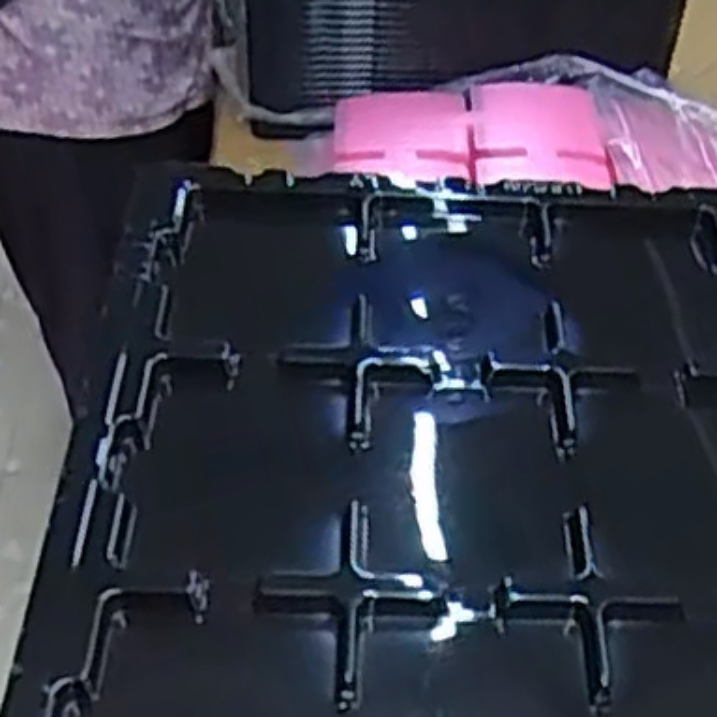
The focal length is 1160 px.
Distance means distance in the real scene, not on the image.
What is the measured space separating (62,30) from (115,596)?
0.750m

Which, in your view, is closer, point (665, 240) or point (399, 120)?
point (665, 240)

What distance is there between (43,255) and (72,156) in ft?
0.404

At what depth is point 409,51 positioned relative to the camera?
92.1 cm

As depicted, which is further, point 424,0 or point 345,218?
point 424,0

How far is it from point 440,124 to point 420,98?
0.037 meters

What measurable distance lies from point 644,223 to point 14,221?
74.9cm

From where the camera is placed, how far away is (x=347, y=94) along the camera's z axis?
937 mm

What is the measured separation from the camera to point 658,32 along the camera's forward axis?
0.915m

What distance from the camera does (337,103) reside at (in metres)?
0.931

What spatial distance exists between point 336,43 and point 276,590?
616 millimetres

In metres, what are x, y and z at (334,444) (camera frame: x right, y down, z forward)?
(-0.010, 0.035, 0.477)

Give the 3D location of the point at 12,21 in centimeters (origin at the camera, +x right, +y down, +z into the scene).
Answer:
(-29.7, -29.0, 100.6)

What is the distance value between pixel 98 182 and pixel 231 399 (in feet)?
2.126

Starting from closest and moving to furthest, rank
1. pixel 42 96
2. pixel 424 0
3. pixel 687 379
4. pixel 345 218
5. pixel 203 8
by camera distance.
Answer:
pixel 687 379, pixel 345 218, pixel 424 0, pixel 42 96, pixel 203 8

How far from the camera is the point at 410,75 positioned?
931 mm

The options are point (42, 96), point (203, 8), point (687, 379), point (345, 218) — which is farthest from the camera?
point (203, 8)

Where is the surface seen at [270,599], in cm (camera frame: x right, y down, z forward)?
(-2.9, 8.0, 39.4)

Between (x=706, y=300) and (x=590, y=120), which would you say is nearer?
(x=706, y=300)

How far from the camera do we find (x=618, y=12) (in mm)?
891

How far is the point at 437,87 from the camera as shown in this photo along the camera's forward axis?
92.9 centimetres

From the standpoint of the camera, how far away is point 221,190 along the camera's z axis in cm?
53.8

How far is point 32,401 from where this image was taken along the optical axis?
1.806 meters
